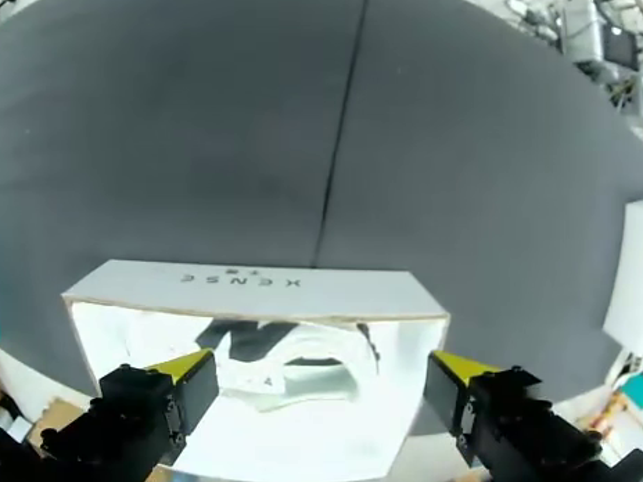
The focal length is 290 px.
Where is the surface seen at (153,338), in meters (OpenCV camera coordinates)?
(-0.188, 0.107, 0.274)

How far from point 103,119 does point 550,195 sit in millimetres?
592

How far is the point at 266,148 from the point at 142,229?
0.171 metres

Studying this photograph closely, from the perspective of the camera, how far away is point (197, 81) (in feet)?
0.835

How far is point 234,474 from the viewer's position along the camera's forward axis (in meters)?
0.293

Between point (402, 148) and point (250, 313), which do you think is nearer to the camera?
point (250, 313)

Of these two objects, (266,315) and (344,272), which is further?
(344,272)

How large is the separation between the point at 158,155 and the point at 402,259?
0.975 feet

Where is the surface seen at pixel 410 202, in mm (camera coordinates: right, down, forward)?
(98, -42, 309)

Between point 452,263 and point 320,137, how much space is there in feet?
0.705

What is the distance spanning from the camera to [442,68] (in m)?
0.268

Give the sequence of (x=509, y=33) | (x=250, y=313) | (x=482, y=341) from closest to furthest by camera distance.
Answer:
(x=250, y=313) → (x=509, y=33) → (x=482, y=341)

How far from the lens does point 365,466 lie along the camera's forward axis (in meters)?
0.303

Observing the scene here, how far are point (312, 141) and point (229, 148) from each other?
0.085m

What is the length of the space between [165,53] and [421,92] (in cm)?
28.6

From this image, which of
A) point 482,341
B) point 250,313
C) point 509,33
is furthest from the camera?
point 482,341

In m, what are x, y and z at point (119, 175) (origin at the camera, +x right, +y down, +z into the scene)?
(-0.232, -0.077, 0.273)

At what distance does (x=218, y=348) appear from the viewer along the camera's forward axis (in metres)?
0.260

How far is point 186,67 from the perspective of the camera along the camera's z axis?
24.8 cm

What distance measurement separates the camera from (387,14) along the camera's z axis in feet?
0.812

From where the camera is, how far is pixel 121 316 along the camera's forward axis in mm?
310

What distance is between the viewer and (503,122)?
289 millimetres

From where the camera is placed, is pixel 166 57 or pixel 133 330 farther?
pixel 133 330
